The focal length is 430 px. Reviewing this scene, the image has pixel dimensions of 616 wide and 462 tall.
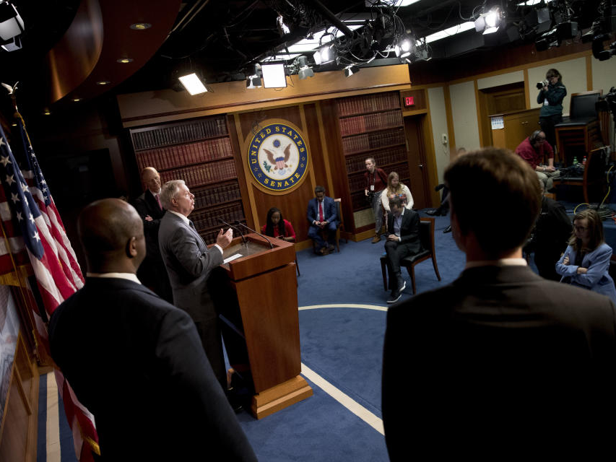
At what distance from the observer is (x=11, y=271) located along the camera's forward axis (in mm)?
2619

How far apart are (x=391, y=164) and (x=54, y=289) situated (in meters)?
7.06

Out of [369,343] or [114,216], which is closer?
[114,216]

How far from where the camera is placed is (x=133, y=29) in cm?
268

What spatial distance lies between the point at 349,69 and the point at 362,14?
0.97 meters

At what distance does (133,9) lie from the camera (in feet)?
7.76

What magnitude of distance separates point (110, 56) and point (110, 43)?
349mm

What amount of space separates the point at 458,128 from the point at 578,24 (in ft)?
14.4

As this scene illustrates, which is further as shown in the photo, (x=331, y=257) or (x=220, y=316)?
(x=331, y=257)

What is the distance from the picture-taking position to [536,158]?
6.37 metres

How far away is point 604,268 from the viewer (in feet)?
10.3

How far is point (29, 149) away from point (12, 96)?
0.62 metres

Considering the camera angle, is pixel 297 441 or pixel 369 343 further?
pixel 369 343

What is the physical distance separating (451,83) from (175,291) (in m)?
9.10

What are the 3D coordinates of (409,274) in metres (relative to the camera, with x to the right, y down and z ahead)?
(1.22, 0.52, 5.14)

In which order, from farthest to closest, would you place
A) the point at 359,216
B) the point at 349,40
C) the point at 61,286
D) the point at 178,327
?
the point at 359,216, the point at 349,40, the point at 61,286, the point at 178,327

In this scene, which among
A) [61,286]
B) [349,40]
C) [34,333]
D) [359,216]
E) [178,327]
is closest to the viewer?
[178,327]

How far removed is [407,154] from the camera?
28.8ft

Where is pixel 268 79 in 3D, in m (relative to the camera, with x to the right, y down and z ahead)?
(-0.58, -2.22, 6.31)

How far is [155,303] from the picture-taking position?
4.38 feet

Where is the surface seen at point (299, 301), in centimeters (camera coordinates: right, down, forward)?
(-11, 90, 548)

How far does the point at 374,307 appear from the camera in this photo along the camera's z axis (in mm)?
4873

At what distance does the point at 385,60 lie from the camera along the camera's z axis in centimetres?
802
